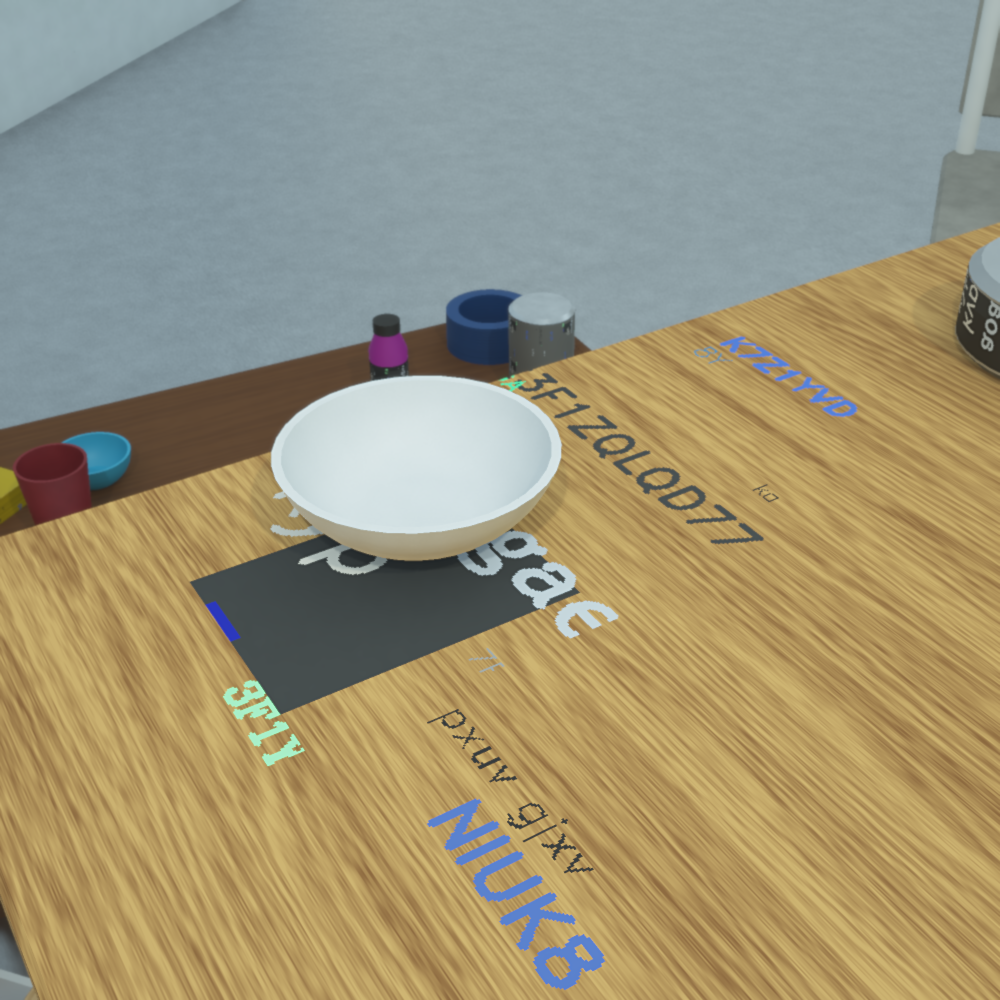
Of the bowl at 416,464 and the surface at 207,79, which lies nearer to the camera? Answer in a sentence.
That would be the bowl at 416,464.
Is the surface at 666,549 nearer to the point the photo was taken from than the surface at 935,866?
Nope
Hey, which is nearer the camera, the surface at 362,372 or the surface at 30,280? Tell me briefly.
The surface at 362,372, by the look of it.
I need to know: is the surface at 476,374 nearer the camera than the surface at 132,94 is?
Yep
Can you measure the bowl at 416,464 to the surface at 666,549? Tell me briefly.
About 0.1 meters apart.
